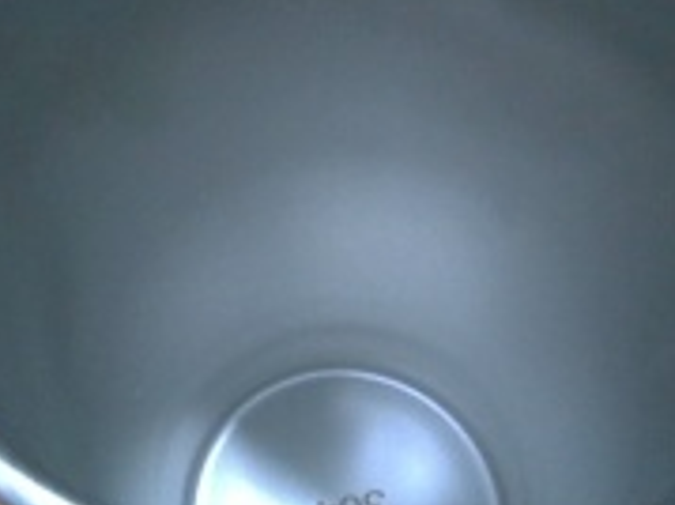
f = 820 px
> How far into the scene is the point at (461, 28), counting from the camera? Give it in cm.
9.7 cm
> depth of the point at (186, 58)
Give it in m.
0.096 m
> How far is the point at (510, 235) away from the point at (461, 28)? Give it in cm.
2.9 cm
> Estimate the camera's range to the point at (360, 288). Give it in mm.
128 mm
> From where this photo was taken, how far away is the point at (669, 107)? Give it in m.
0.087 m
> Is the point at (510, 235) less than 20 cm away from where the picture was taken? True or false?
true
